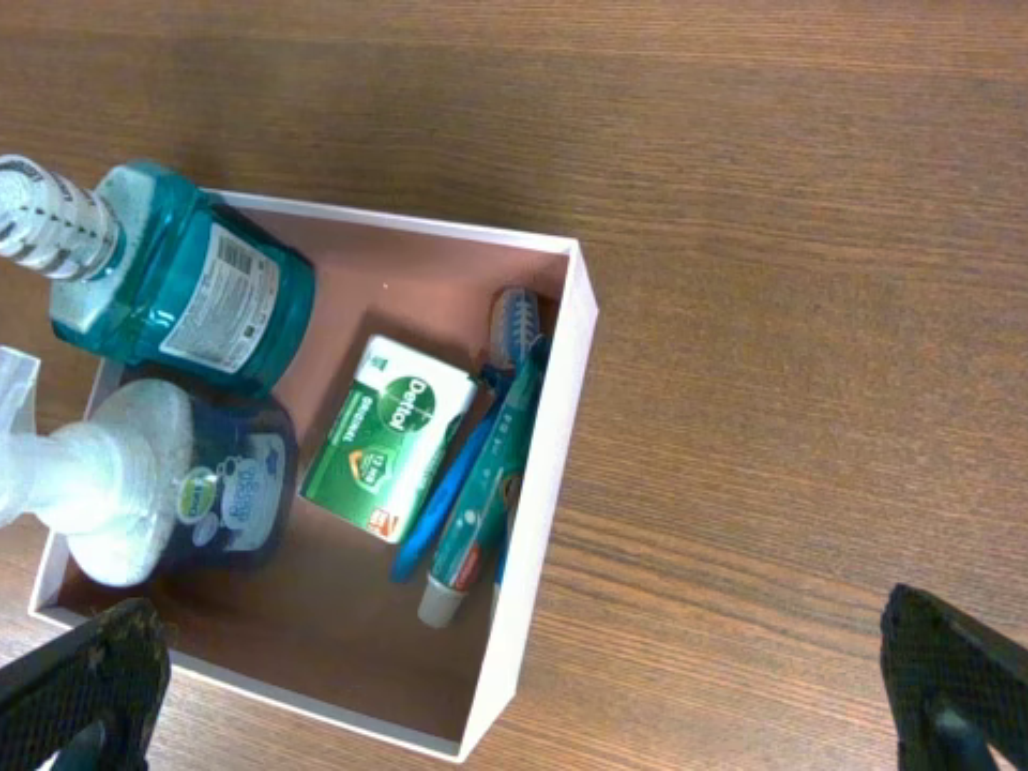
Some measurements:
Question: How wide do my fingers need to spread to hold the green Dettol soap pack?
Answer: ~0.053 m

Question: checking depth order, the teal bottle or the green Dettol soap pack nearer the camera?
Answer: The teal bottle

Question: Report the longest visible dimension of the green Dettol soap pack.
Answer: ~0.084 m

